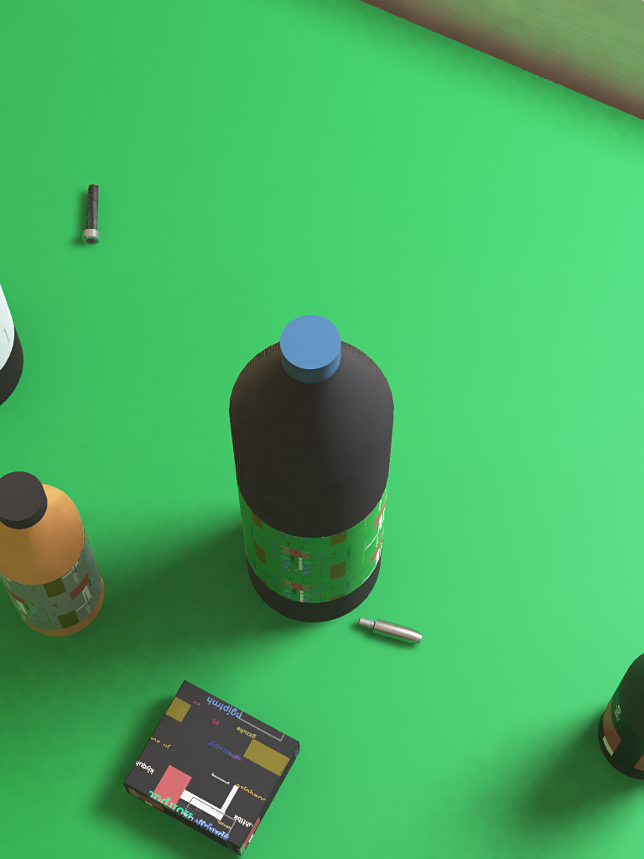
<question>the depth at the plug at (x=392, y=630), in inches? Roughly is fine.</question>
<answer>43in.</answer>
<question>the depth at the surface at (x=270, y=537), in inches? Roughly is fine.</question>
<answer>39in.</answer>
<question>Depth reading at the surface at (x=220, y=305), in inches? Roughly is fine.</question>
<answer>47in.</answer>
